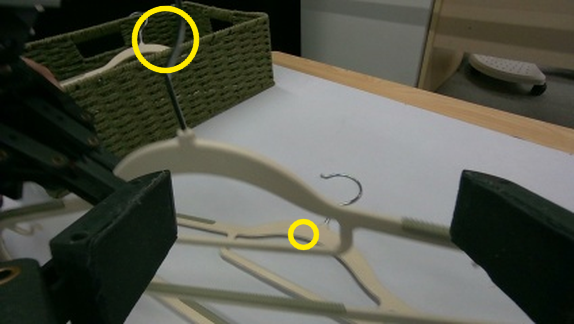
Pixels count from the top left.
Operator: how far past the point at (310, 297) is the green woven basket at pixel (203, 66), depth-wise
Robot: About 18.7 cm
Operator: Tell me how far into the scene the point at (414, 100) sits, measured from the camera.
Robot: About 48.9 cm
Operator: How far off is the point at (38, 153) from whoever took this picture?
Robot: About 15.1 cm
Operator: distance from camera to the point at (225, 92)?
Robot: About 46.4 cm
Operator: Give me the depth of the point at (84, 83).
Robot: About 32.7 cm
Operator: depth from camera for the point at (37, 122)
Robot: About 16.5 cm
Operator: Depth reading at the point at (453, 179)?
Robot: About 32.3 cm
